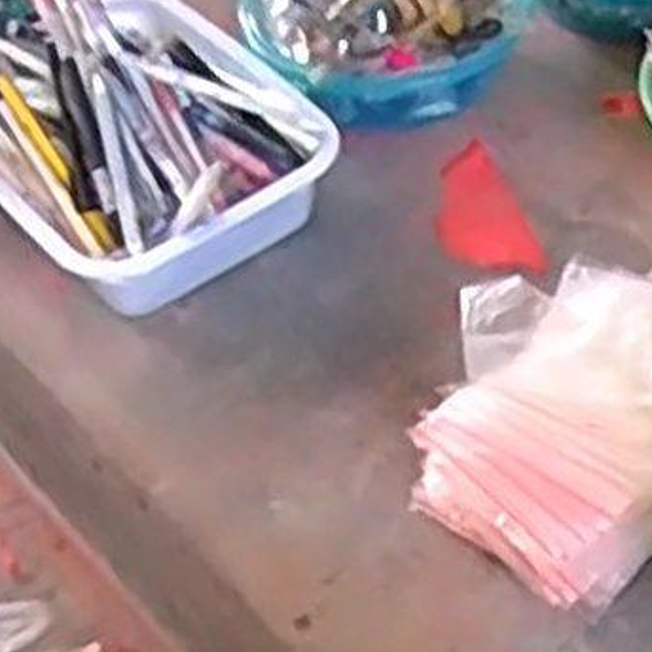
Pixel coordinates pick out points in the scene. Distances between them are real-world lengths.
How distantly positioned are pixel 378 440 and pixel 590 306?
6.36 inches

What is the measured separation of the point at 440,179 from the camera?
1099 mm

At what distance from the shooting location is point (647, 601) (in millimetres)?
831

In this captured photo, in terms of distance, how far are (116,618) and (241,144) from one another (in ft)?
1.155

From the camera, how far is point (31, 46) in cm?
110.7

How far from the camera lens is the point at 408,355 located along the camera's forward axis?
97.4 centimetres

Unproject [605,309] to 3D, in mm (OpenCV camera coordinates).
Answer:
(179, -10, 929)

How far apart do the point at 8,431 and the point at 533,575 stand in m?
0.500

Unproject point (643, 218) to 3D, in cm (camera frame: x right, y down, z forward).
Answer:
(22.8, -7.6, 103.4)

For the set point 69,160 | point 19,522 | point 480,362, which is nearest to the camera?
point 480,362

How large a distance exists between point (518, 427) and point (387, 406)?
0.438 feet

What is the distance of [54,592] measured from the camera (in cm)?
111.7

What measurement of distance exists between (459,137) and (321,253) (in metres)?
0.144

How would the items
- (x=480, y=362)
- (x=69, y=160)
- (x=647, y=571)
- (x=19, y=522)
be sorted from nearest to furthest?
(x=647, y=571) < (x=480, y=362) < (x=69, y=160) < (x=19, y=522)

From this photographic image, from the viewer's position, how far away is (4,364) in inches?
43.55

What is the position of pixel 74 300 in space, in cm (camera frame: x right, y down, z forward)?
(-17.6, -1.9, 105.3)

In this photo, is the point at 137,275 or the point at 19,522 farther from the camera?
the point at 19,522

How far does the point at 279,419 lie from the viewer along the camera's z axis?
0.955m

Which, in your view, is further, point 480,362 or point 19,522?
point 19,522

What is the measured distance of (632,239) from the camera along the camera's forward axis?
3.356 ft

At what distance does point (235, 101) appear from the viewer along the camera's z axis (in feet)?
3.409

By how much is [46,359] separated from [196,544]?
0.650ft

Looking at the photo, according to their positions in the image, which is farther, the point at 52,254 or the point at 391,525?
the point at 52,254
